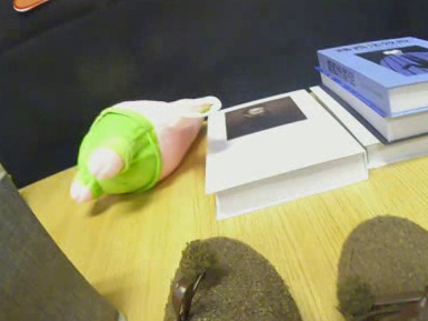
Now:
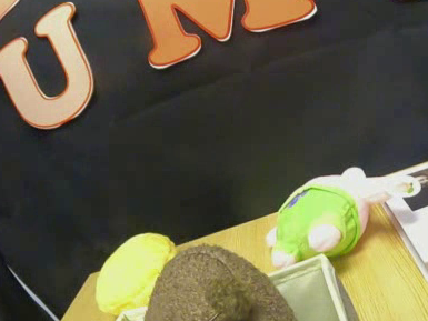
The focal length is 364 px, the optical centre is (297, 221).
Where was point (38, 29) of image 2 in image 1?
out of view
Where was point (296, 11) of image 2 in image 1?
out of view
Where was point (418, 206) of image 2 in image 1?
[236, 135]
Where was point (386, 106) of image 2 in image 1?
[244, 41]
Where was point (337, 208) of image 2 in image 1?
[126, 132]
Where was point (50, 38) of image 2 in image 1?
out of view
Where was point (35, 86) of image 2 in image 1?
out of view
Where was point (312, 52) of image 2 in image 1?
out of view
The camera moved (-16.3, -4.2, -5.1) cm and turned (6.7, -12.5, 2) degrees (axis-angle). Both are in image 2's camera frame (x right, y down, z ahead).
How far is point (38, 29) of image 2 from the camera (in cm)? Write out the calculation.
In image 1: out of view, so can't triangulate
Estimated depth ≈ 56.4 cm
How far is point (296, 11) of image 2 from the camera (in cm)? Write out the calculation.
In image 1: out of view, so can't triangulate
Estimated depth ≈ 62.1 cm
